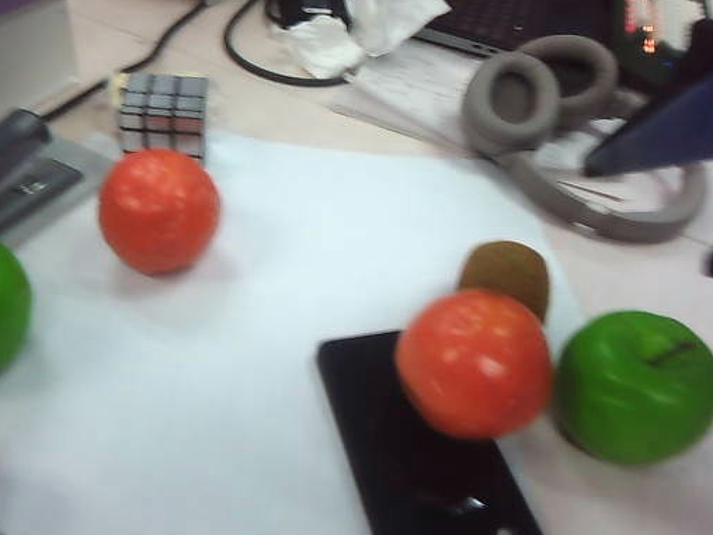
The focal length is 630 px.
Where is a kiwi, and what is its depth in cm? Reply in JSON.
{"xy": [510, 268], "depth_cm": 37.8}
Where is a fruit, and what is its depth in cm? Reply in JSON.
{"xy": [637, 381], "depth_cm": 31.4}
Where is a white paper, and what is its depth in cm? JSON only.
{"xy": [156, 448], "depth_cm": 33.0}
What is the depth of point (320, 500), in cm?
32.1
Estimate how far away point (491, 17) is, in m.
0.71
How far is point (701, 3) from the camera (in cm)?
78.7
